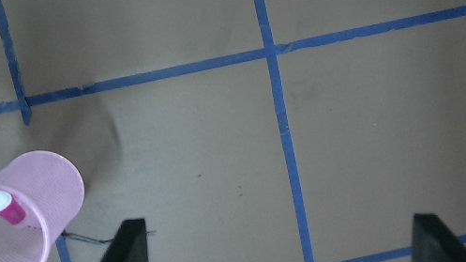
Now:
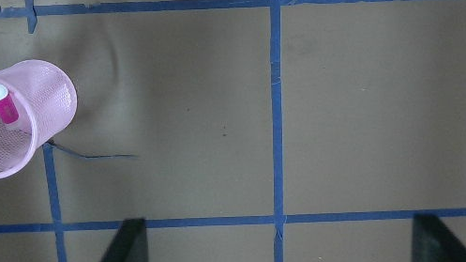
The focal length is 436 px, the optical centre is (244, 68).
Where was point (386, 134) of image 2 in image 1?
[406, 166]
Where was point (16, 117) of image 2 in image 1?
[23, 216]
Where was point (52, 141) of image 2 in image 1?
[63, 232]
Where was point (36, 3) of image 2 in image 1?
[27, 94]
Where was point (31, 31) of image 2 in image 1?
[26, 123]
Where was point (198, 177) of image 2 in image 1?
[221, 243]
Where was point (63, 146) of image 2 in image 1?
[76, 233]
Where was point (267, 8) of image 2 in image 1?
[264, 60]
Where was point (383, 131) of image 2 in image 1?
[403, 164]
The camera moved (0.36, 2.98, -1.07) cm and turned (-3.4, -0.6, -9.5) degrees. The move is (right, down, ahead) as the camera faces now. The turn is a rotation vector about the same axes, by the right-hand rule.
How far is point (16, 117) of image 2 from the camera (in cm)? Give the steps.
In image 1: (23, 216)
Lens distortion: small
With the camera's turn undone = (23, 216) rotated by (3.4, 0.6, 9.5) degrees = (13, 150)
Shift in y = 150 - 117 = 33 px
Pixels from centre = 150 - 68 = 82 px
Depth = (focal length × move down - pixels from centre × move ahead) / shift = (436 × 2.98 - 82 × (-1.07)) / 33 = (1299.28 - (-87.74)) / 33 = 1387.02 / 33 = 42.0 cm
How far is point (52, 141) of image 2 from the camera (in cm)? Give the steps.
In image 1: (63, 232)
Lens distortion: small
With the camera's turn undone = (63, 232) rotated by (3.4, 0.6, 9.5) degrees = (50, 172)
Shift in y = 172 - 141 = 31 px
Pixels from centre = 172 - 68 = 104 px
Depth = (focal length × move down - pixels from centre × move ahead) / shift = (436 × 2.98 - 104 × (-1.07)) / 31 = (1299.28 - (-111.28)) / 31 = 1410.56 / 31 = 45.5 cm
